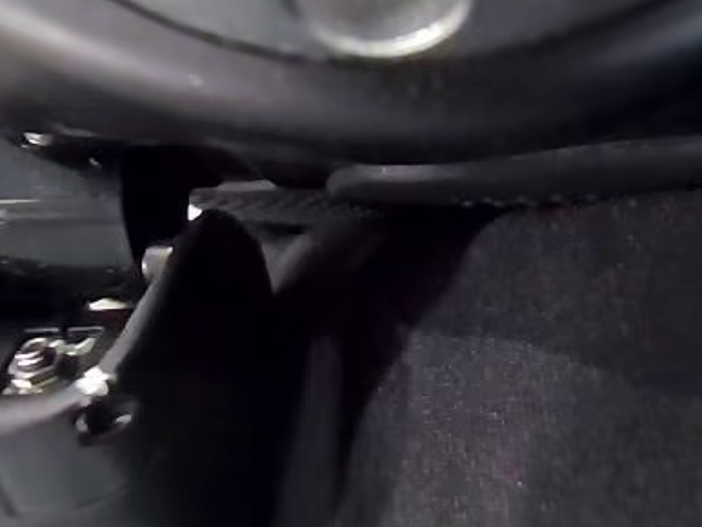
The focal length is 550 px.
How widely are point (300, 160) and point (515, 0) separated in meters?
0.03

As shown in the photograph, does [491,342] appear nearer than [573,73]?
No

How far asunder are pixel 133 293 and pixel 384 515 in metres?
0.04

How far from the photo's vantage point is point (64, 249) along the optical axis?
2.52 inches

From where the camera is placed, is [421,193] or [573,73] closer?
[573,73]

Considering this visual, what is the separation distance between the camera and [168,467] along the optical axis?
0.203ft

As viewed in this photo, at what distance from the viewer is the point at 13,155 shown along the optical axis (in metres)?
0.06

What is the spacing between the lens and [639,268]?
0.229 ft

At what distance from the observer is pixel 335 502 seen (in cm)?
7.6

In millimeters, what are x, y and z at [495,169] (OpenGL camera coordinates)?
(18, 12, -70)

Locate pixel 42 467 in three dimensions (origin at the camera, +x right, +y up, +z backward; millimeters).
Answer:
(-31, -20, -54)

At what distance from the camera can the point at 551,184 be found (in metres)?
0.07

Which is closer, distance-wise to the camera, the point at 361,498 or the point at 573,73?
the point at 573,73

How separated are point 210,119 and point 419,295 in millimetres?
44

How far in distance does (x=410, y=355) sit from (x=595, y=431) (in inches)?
1.04

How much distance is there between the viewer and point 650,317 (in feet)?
0.22

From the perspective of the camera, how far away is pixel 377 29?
0.05 metres

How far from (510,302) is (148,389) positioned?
0.05m

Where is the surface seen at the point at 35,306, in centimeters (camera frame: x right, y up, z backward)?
(-3.9, -0.5, -6.7)

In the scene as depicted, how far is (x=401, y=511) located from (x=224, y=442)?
2.4 centimetres

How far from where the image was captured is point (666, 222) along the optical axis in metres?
0.07
